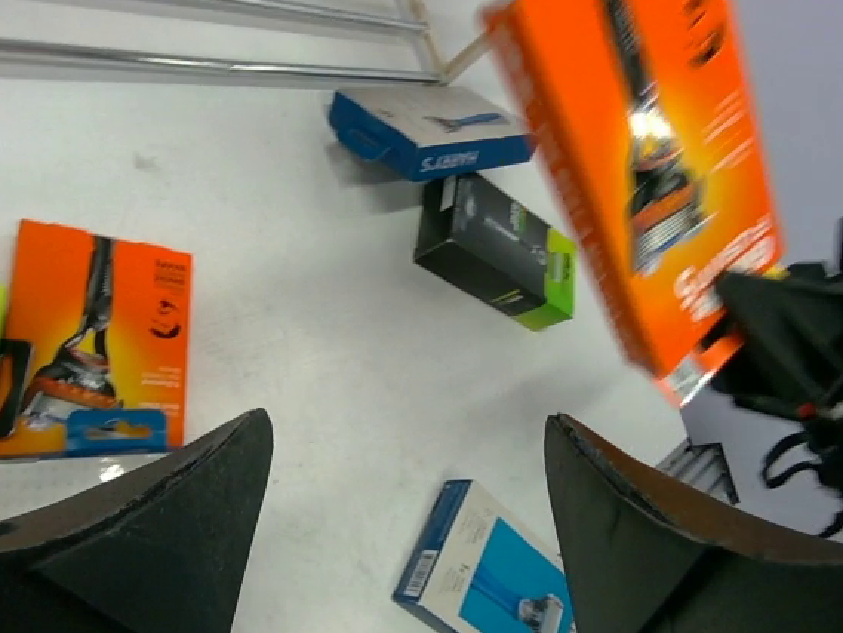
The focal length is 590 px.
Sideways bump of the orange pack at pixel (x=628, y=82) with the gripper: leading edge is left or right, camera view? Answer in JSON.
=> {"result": "right"}
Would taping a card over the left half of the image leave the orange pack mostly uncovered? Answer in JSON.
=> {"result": "yes"}
